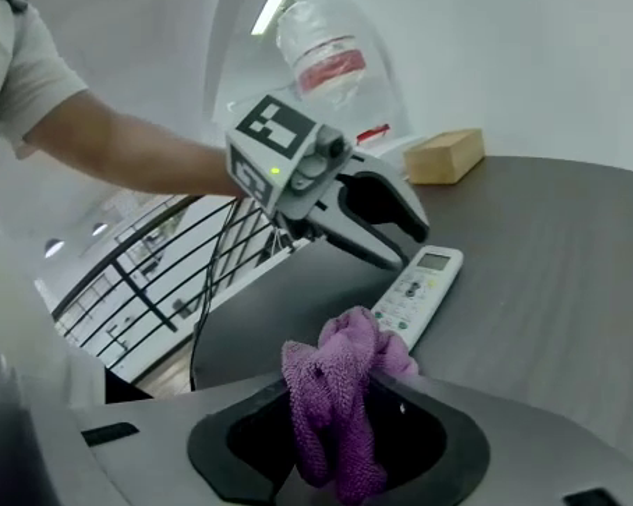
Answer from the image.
camera-to-surface at <264, 177> distance: 154 millimetres
the surface at <403, 169> depth from viewpoint: 541 millimetres
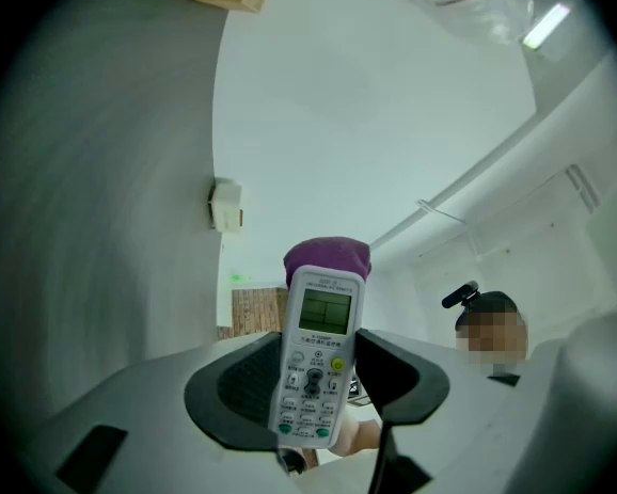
camera-to-remote control at <325, 309> distance: 104 millimetres
the surface at <290, 367> depth from viewpoint: 94 millimetres
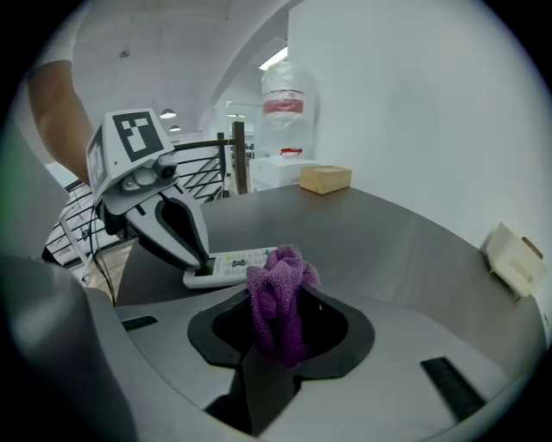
camera-to-purple cloth at <280, 268> distance: 101 millimetres
the surface at <168, 199> depth from viewpoint: 131 millimetres
